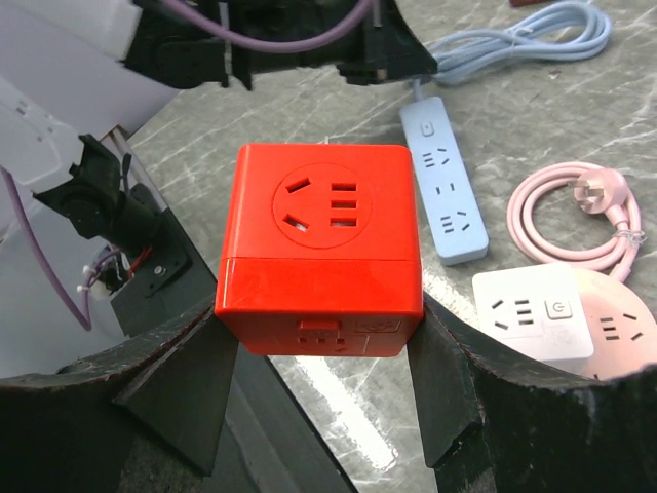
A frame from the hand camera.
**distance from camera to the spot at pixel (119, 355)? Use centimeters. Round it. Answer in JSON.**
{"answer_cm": 9}

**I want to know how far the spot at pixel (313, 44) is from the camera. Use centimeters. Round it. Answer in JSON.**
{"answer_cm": 34}

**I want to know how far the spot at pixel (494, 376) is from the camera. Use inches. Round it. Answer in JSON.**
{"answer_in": 3}

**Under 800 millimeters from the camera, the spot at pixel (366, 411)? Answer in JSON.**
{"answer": true}

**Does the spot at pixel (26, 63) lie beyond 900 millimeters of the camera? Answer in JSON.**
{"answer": false}

